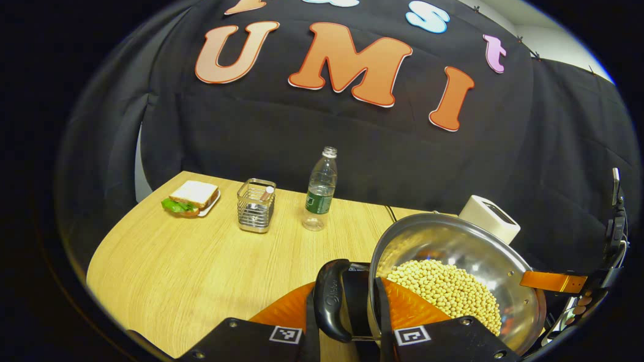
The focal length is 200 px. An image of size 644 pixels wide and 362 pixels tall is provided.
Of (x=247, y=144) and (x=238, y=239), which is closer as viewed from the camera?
(x=238, y=239)

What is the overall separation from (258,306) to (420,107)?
783mm

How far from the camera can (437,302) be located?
0.529 ft

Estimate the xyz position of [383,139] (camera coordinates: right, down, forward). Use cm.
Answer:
(21.8, -17.4, 66.6)

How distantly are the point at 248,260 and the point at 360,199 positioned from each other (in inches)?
21.41

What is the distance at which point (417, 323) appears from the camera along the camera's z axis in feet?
0.210

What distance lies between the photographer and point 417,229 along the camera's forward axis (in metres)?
0.223

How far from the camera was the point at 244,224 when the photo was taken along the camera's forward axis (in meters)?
0.426

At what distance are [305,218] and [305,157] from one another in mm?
302

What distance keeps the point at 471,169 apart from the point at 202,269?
0.994 metres

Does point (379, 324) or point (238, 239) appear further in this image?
point (238, 239)

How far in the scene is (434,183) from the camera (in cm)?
73.3

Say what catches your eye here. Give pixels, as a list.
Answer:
- wire holder [256, 206]

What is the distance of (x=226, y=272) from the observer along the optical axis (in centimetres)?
30.5

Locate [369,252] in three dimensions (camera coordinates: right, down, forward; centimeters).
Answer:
(11.2, 19.7, 43.6)

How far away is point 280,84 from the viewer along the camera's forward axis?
0.584m

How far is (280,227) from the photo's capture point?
18.67 inches
